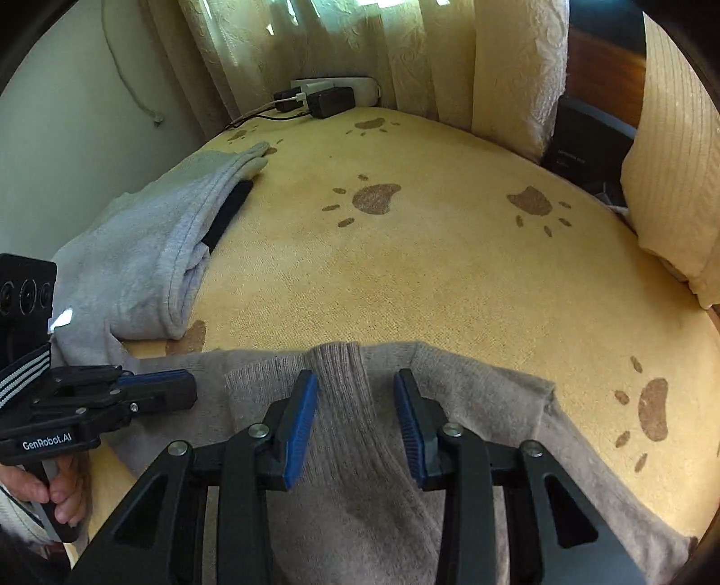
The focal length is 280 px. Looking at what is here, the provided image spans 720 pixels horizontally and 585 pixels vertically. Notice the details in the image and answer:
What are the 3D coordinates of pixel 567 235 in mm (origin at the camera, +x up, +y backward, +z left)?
(54, -159, -162)

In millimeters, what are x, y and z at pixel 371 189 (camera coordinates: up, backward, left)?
(101, -223, -14)

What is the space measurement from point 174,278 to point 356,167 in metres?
0.19

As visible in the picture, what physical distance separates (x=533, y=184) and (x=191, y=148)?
1.17 m

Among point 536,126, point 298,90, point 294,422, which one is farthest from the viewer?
point 298,90

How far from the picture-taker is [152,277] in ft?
0.50

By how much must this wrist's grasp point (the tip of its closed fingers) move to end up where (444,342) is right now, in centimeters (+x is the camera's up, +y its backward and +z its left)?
(1.8, -1.0, -4.7)

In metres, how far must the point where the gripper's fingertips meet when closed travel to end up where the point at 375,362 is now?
0.02

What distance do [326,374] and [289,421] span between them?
52mm

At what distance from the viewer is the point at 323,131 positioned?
0.32 metres

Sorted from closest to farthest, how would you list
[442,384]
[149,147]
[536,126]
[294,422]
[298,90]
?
[294,422]
[442,384]
[536,126]
[298,90]
[149,147]

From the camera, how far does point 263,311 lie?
173mm

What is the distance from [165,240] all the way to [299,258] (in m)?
0.12

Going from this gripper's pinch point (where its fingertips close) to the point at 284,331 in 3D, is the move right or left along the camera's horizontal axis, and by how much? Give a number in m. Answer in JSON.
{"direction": "left", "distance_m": 0.043}

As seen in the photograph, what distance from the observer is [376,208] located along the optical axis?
0.21 meters

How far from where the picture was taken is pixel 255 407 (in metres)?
0.13

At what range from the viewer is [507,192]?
7.55 inches

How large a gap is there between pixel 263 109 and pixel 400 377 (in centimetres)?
55.6

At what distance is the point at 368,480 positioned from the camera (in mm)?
108

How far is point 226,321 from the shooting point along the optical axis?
17.5 cm

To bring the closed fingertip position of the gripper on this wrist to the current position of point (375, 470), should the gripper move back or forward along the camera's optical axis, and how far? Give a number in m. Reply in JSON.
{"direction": "back", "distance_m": 0.020}

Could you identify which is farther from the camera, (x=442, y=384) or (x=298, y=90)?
(x=298, y=90)

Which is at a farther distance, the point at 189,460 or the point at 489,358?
the point at 489,358

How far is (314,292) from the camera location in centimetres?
17.3

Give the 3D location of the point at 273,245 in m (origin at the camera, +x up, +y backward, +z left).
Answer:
(0.048, -0.207, 0.063)

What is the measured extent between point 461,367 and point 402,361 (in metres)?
0.03

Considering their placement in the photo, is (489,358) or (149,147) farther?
(149,147)
